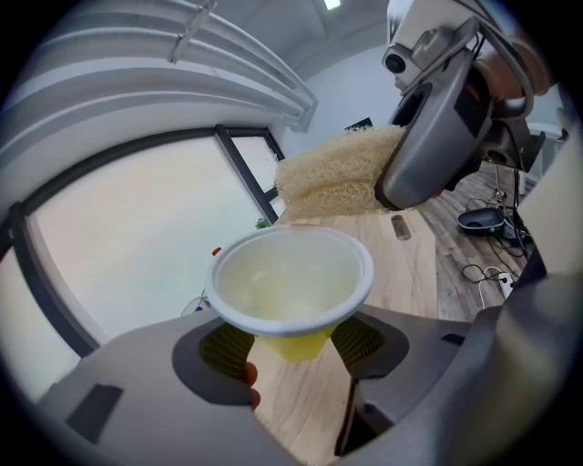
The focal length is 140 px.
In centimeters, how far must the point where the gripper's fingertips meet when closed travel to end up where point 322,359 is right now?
13.4

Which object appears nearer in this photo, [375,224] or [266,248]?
[266,248]

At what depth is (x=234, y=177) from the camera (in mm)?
1229

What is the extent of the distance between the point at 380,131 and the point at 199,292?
41.54 inches

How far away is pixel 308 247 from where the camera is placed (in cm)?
8.5

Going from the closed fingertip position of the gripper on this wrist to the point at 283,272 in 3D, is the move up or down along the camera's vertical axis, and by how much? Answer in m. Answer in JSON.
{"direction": "up", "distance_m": 0.029}

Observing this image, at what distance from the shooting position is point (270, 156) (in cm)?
174.4

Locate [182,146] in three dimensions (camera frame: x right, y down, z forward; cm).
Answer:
(-87.2, -71.5, 83.7)

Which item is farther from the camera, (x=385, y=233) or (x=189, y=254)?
(x=189, y=254)

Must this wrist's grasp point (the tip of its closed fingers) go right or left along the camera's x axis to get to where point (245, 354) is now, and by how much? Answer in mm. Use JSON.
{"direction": "left", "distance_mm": 37}

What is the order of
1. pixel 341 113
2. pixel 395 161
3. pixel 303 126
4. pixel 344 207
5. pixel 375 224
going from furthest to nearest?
pixel 303 126 > pixel 341 113 > pixel 375 224 > pixel 344 207 > pixel 395 161

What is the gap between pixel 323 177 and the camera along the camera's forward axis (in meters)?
0.066

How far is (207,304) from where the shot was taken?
0.289 metres

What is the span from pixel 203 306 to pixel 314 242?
1.110ft

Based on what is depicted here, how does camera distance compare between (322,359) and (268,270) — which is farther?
(322,359)

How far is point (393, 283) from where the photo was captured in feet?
0.624

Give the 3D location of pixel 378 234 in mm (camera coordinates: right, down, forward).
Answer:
(221, -1, 310)

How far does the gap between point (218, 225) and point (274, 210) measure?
0.627 m

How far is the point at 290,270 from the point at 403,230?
324 millimetres

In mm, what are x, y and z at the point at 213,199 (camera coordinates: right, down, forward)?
(-617, -283, 1013)

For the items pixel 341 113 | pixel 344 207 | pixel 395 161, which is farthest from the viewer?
pixel 341 113

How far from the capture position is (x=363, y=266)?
56 millimetres

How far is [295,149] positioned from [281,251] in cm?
211.7

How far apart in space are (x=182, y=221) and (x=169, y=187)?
261 millimetres

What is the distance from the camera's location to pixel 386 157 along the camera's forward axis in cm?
5.5

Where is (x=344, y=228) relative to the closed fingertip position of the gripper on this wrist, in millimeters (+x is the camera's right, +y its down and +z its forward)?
(165, -72, 308)

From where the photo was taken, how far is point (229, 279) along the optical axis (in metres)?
0.066
